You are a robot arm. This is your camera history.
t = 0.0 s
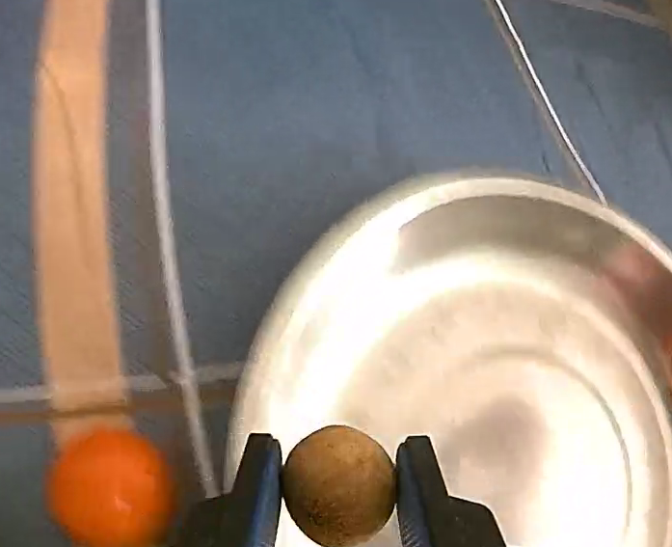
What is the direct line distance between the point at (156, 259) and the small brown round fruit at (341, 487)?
About 0.117 m, straight-line.

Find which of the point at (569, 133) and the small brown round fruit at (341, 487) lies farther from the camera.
The more distant is the point at (569, 133).

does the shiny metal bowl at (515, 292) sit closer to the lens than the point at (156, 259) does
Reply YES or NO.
NO

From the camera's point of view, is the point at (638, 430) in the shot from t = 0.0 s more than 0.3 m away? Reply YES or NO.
NO

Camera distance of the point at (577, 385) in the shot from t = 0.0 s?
Its depth is about 0.234 m.

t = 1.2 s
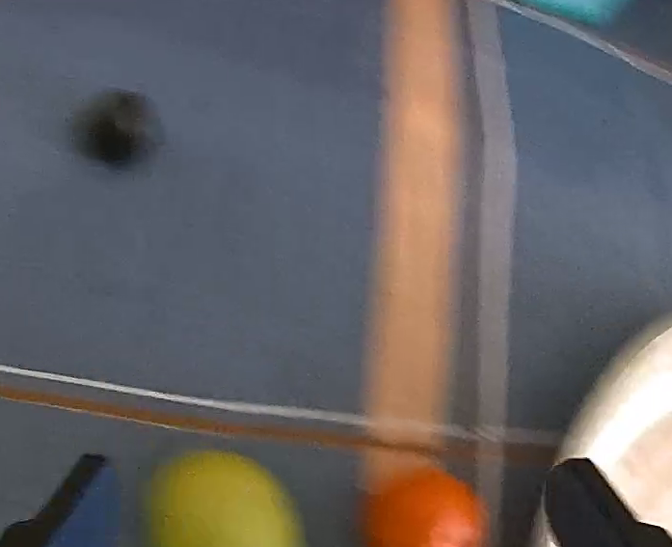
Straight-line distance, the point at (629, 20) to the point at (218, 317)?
I'd say 0.308 m.

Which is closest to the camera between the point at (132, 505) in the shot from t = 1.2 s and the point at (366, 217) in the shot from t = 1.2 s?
It looks like the point at (132, 505) in the shot from t = 1.2 s is nearer.

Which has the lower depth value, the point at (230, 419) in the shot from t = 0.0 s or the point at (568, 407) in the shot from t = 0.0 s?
That would be the point at (230, 419) in the shot from t = 0.0 s.

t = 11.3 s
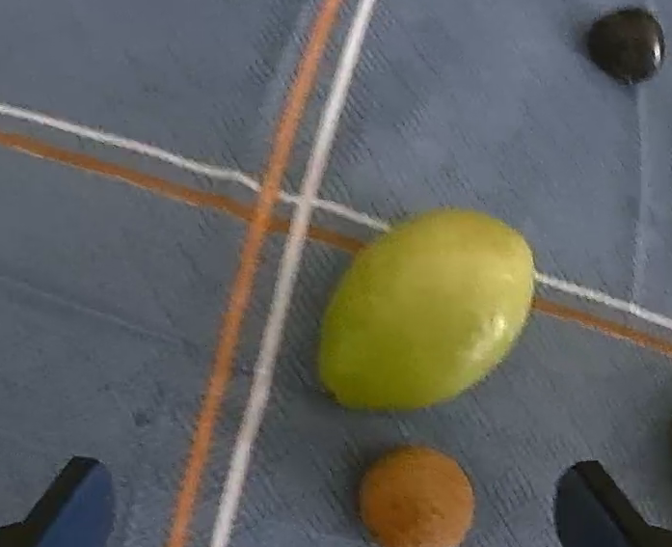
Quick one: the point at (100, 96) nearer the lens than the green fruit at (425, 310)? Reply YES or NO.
NO

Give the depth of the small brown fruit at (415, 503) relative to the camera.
I'd estimate 0.121 m.

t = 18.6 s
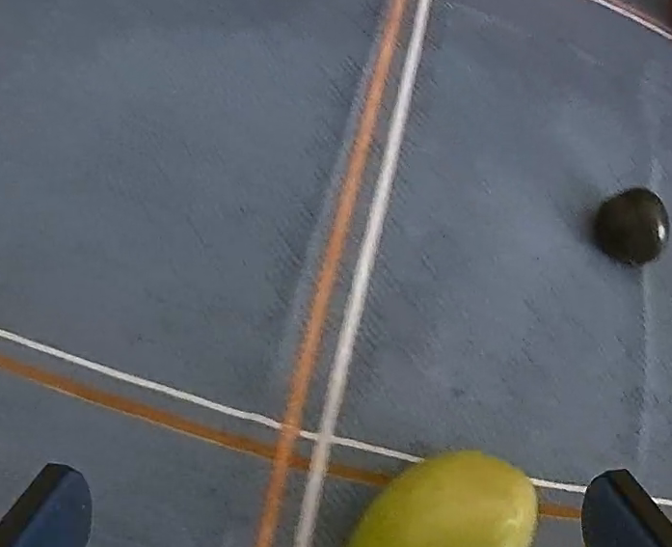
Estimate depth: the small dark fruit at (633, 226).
0.181 m or so.

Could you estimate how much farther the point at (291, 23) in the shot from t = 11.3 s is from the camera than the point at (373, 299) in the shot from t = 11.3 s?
My estimate is 0.039 m.

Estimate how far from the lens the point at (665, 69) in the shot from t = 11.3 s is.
The depth is 0.187 m.

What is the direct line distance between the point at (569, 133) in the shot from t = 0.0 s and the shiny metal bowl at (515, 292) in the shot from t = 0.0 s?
It's about 0.112 m.

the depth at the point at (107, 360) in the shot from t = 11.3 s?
Roughly 0.129 m.

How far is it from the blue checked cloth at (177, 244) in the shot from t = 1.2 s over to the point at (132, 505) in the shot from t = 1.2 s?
Roughly 0.087 m.

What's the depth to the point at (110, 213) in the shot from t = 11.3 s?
That's 0.136 m.

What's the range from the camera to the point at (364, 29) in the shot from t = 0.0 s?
0.271 m or so.

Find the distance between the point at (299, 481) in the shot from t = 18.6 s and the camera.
The camera is 0.148 m from the point at (299, 481) in the shot from t = 18.6 s.

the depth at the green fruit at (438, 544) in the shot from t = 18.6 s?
It's about 0.119 m away.

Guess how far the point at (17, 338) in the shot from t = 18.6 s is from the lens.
Looks like 0.148 m.

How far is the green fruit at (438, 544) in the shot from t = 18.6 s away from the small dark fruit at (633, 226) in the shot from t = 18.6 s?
I'd say 0.124 m.

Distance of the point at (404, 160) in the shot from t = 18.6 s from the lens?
0.190 m, roughly.

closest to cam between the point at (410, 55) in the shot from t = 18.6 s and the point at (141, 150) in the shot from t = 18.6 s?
Looks like the point at (141, 150) in the shot from t = 18.6 s.

